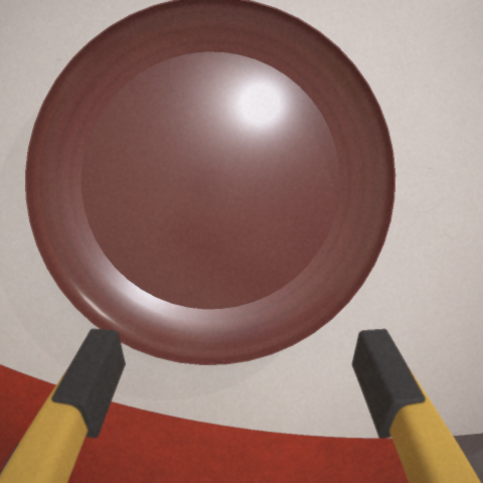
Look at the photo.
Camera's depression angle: 78 deg
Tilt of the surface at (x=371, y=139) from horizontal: 40 deg
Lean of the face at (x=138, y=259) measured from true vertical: 90 deg
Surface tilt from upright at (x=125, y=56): 61 deg
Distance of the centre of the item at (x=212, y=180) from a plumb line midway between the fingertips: 43 mm
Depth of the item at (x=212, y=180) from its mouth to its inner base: 21 mm
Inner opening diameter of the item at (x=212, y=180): 210 mm
